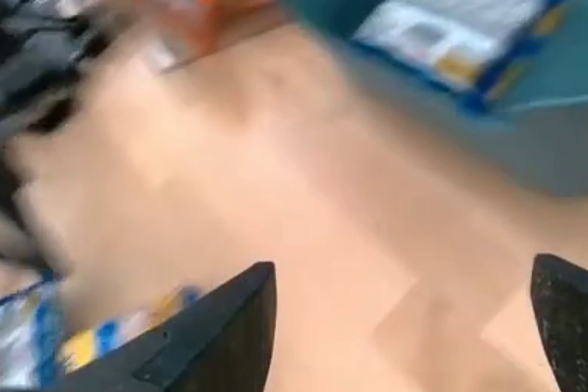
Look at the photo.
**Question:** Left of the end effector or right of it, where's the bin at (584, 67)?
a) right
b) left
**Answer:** a) right

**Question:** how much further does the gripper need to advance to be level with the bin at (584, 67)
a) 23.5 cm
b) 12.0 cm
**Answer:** a) 23.5 cm

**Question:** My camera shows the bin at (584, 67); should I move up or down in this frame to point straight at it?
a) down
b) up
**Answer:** b) up

